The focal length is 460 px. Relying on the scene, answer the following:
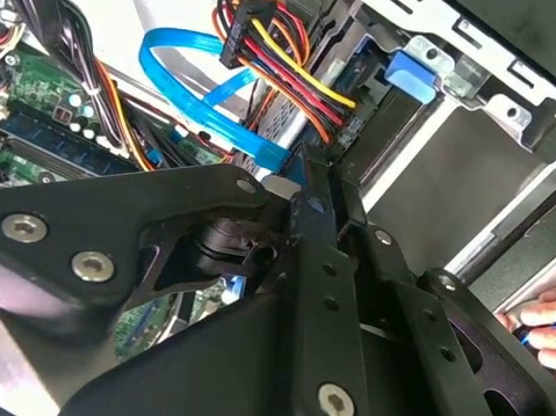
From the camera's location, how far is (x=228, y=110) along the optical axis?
31.3 centimetres

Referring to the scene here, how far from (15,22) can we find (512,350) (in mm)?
281

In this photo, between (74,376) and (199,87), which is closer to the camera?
(74,376)

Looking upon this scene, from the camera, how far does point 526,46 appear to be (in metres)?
0.127

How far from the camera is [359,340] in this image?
0.260ft

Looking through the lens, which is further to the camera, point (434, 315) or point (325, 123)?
point (325, 123)

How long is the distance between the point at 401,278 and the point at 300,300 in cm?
4.2

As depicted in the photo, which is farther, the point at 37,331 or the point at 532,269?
the point at 532,269

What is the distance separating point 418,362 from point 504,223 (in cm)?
10.4

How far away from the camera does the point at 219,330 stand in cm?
7.9

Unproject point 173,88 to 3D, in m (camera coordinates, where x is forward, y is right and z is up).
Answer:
(0.166, -0.038, 0.043)

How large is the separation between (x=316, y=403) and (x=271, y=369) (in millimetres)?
13

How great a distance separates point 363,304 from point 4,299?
0.255ft

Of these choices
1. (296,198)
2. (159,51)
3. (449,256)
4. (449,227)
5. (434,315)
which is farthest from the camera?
(159,51)

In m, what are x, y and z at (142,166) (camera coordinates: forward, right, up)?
(0.274, -0.080, 0.025)

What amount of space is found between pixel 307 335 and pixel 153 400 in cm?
2.5

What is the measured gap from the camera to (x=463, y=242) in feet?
0.588

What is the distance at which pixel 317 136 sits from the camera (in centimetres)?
16.5

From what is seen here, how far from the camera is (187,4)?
286 millimetres

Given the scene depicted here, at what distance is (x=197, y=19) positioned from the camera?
11.42 inches

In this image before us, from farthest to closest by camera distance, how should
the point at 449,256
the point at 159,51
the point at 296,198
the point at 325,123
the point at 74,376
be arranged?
1. the point at 159,51
2. the point at 449,256
3. the point at 325,123
4. the point at 296,198
5. the point at 74,376

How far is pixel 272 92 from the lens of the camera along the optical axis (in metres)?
0.236

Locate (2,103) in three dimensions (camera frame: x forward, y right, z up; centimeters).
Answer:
(29.7, -17.7, 6.7)
